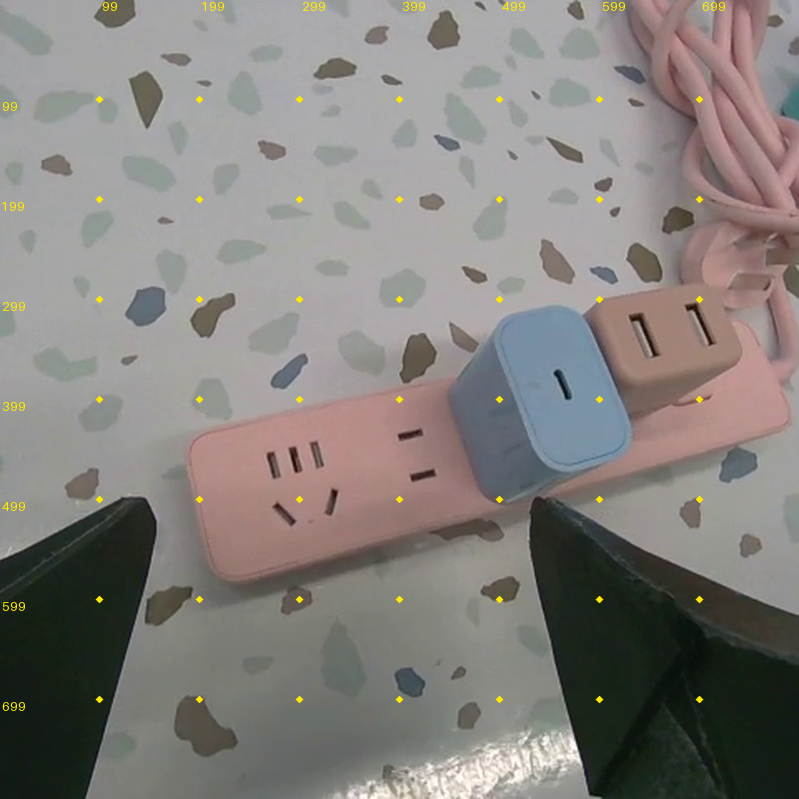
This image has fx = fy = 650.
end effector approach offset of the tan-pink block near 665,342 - 42 millimeters
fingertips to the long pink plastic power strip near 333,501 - 39 millimeters
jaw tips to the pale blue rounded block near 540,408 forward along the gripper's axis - 23 millimeters
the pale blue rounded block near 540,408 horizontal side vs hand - right
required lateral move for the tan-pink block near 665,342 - right
